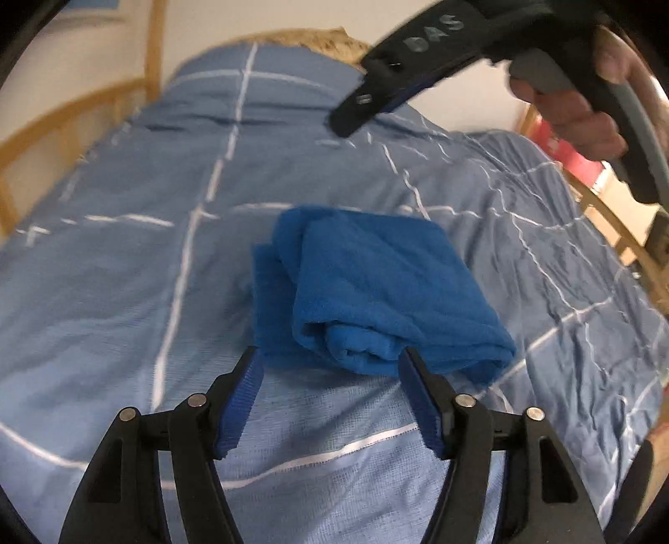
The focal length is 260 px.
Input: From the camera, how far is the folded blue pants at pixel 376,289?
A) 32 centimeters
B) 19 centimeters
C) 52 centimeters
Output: B) 19 centimeters
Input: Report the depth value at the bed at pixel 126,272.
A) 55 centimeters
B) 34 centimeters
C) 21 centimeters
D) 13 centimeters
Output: C) 21 centimeters
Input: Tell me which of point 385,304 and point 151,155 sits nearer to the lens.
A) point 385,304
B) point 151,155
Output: A) point 385,304
